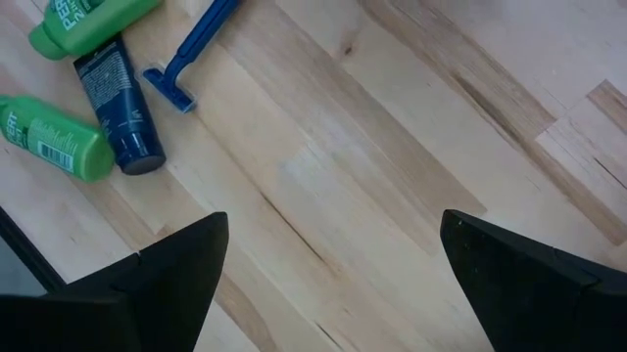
The correct sideways move for the gripper to line up with the bottle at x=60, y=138 is to the left.
With the camera unmoved, the horizontal direction the dark tube must move in to be centred is right.
Vertical direction in the photo, the dark tube to the bottle: down.
